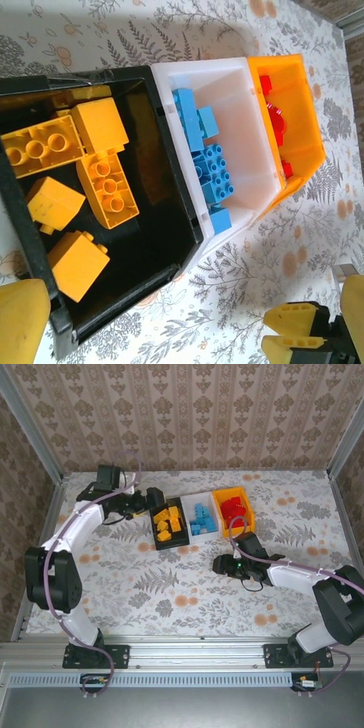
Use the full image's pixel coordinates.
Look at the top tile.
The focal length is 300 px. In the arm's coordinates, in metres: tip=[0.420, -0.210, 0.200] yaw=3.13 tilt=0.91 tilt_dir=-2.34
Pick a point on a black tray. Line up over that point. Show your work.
Black tray: at (168, 190)
Spot straight below the gripper: (54, 259)
Gap right in the picture ≈ 0.074 m
Gap up in the picture ≈ 0.050 m
Picture right, in the arm's axes = (cos(yaw), sin(yaw)) = (cos(3.13), sin(3.13)) = (-1.000, 0.012)
Picture up, in the arm's axes = (-sin(yaw), cos(yaw)) = (-0.012, -1.000)
Move = gap right × picture right + gap up × picture up = 0.074 × (-1.000, 0.012) + 0.050 × (-0.012, -1.000) = (-0.075, -0.049) m
New position = tip + move = (0.420, -0.210) + (-0.075, -0.049) = (0.345, -0.259) m
Length of the move = √((-0.075)² + (-0.049)²) = 0.090 m
Already lined up (within 0.02 m)? 0.090 ≥ 0.02, so no
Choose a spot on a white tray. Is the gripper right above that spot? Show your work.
White tray: at (247, 129)
Spot straight below the gripper: (54, 259)
Gap right in the picture ≈ 0.176 m
Gap up in the picture ≈ 0.121 m
Picture right, in the arm's axes = (cos(yaw), sin(yaw)) = (cos(3.13), sin(3.13)) = (-1.000, 0.012)
Picture up, in the arm's axes = (-sin(yaw), cos(yaw)) = (-0.012, -1.000)
Move = gap right × picture right + gap up × picture up = 0.176 × (-1.000, 0.012) + 0.121 × (-0.012, -1.000) = (-0.177, -0.119) m
New position = tip + move = (0.420, -0.210) + (-0.177, -0.119) = (0.243, -0.329) m
Length of the move = √((-0.177)² + (-0.119)²) = 0.213 m
Lined up (within 0.02 m)? 0.213 ≥ 0.02, so no
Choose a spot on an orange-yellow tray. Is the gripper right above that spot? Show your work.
Orange-yellow tray: at (296, 113)
Spot straight below the gripper: (54, 259)
Gap right in the picture ≈ 0.286 m
Gap up in the picture ≈ 0.166 m
Picture right, in the arm's axes = (cos(yaw), sin(yaw)) = (cos(3.13), sin(3.13)) = (-1.000, 0.012)
Picture up, in the arm's axes = (-sin(yaw), cos(yaw)) = (-0.012, -1.000)
Move = gap right × picture right + gap up × picture up = 0.286 × (-1.000, 0.012) + 0.166 × (-0.012, -1.000) = (-0.288, -0.163) m
New position = tip + move = (0.420, -0.210) + (-0.288, -0.163) = (0.132, -0.373) m
Length of the move = √((-0.288)² + (-0.163)²) = 0.331 m
Lined up (within 0.02 m)? 0.331 ≥ 0.02, so no
